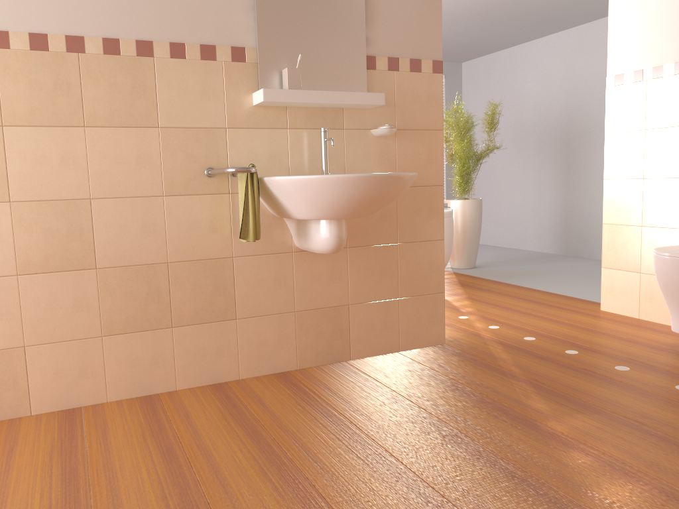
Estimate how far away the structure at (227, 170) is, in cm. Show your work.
Edge pixels: (204, 172), (256, 170)
Physical span: about 20.1 cm
Span in the image = sqrt((256 - 204)^2 + (172 - 170)^2) = 52 px
Focal length: about 590 px
Depth = focal length * physical span / span in the image = 590 * 20.1 / 52 = 228.1 cm
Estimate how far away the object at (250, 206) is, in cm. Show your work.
Edge pixels: (248, 172), (250, 241)
Physical span: about 27.1 cm
Span in the image = sqrt((250 - 248)^2 + (241 - 172)^2) = 69 px
Depth = focal length * physical span / span in the image = 590 * 27.1 / 69 = 231.7 cm
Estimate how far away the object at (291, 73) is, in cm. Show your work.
Edge pixels: (300, 54), (300, 89)
Physical span: about 14.4 cm
Span in the image = 89 - 54 = 35 px
Depth = focal length * physical span / span in the image = 590 * 14.4 / 35 = 242.7 cm
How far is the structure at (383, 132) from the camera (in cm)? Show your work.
Edge pixels: (370, 130), (396, 130)
Physical span: about 11.8 cm
Span in the image = 396 - 370 = 26 px
Depth = focal length * physical span / span in the image = 590 * 11.8 / 26 = 267.8 cm
